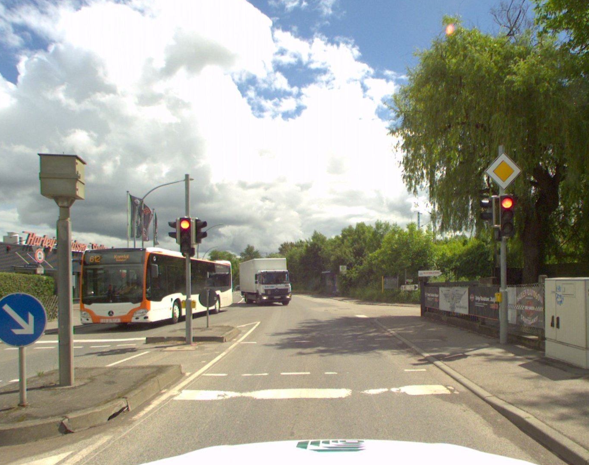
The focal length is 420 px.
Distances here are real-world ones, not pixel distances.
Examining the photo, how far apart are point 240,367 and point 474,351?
4.57 m

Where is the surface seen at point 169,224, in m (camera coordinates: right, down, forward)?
(-3.05, -0.15, 10.68)

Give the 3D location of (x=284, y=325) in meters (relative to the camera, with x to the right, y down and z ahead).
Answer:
(-0.31, 3.38, 14.97)

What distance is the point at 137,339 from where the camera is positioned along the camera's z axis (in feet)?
39.3

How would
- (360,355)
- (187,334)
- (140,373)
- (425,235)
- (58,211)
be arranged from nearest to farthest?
1. (58,211)
2. (140,373)
3. (360,355)
4. (187,334)
5. (425,235)

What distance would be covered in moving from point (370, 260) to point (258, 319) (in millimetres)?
24970

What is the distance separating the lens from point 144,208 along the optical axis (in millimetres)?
34090

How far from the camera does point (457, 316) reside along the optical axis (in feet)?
43.1

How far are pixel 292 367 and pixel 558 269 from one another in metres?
17.4

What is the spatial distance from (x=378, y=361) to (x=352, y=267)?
38440mm

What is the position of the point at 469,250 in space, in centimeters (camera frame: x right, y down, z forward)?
(1546, 158, 3567)

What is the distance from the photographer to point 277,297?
99.1 ft

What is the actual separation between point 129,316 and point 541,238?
1833 centimetres

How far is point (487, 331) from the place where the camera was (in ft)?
32.8

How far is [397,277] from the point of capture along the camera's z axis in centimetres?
3539

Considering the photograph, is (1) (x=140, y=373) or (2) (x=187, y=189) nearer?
(1) (x=140, y=373)

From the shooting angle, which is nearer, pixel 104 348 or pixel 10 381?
pixel 10 381

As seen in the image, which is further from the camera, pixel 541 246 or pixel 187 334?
pixel 541 246

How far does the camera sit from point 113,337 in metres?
12.9

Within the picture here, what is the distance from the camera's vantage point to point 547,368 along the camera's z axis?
5.94 m

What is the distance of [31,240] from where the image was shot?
30486 mm

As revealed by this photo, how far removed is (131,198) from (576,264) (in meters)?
27.5

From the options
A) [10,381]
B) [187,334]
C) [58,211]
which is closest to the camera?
[58,211]
